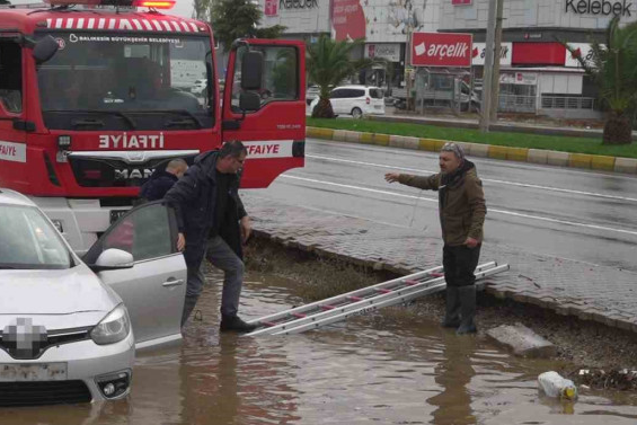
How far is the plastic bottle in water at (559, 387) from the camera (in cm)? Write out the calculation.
Endpoints: (537, 382), (577, 386)
Physical size ≈ 25.7 cm
Size in pixels = √((577 − 537)² + (386 − 382)²) = 40 px
Focal length ≈ 1230 px
Depth = focal length × physical size ÷ size in pixels = 1230 × 25.7 ÷ 40 = 790.3 cm
